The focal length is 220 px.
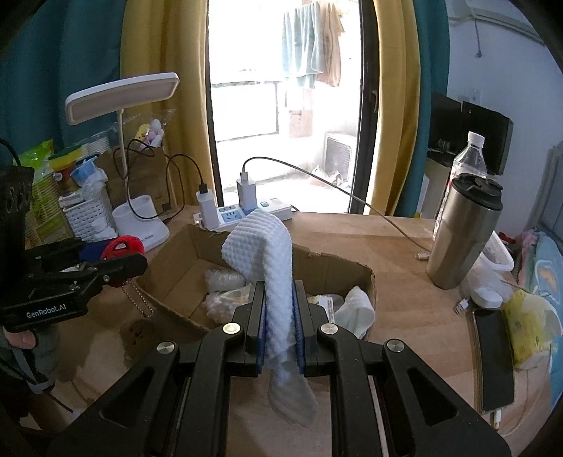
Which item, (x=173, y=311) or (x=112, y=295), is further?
(x=112, y=295)

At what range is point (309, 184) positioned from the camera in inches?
86.16

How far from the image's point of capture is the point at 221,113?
185.9 cm

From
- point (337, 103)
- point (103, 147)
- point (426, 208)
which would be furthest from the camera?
point (337, 103)

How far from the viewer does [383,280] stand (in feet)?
0.959

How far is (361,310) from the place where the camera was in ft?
0.542

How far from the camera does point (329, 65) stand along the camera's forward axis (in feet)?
3.787

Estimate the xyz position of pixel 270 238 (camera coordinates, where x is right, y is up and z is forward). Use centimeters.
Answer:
(-0.4, -0.5, 12.8)

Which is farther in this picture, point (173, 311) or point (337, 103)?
point (337, 103)

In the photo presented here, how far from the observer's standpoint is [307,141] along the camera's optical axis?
2022 mm

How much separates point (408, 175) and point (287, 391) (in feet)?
3.475

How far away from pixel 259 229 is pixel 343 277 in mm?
149

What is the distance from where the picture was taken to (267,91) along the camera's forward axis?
69.47 inches

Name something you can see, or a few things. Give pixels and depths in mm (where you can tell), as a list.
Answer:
- table [398, 243]: 359 mm
- bead chain [135, 299]

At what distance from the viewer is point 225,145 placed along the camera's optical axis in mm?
2037

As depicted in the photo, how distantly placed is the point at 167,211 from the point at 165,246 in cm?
23.0

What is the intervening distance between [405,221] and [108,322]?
0.580m

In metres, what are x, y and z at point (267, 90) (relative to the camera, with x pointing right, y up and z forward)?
(-0.099, 1.321, 1.759)
